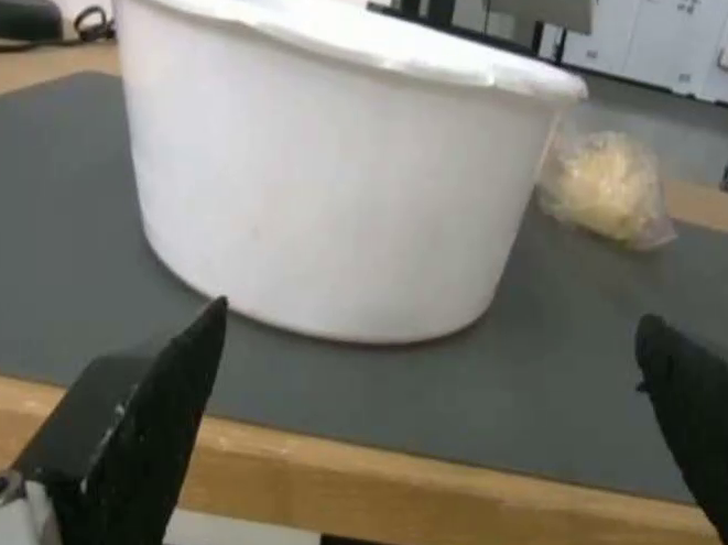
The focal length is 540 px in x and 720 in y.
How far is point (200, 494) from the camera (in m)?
0.180
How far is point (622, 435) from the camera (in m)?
0.220
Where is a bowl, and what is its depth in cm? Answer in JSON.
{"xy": [323, 164], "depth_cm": 18.3}
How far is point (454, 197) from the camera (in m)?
0.200
